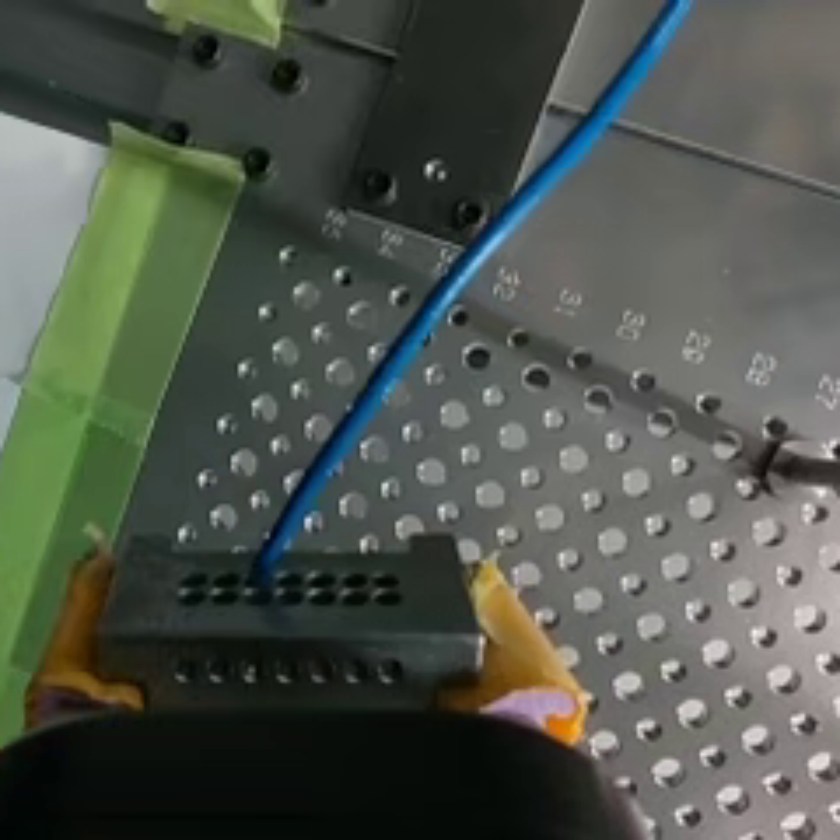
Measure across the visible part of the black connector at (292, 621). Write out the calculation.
Actual span ~ 4.1 cm
Endpoints: (103, 621), (477, 621)
Span in pixels = 477 - 103 = 374 px
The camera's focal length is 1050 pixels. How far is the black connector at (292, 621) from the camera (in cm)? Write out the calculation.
Distance from the camera = focal length * actual span / span in pixels = 1050 * 4.1 / 374 = 11.5 cm
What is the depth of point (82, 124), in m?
0.373
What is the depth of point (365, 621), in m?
0.114
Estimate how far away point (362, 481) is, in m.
0.348
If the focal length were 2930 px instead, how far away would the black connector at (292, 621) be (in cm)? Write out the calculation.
Distance from the camera = focal length * actual span / span in pixels = 2930 * 4.1 / 374 = 32.1 cm
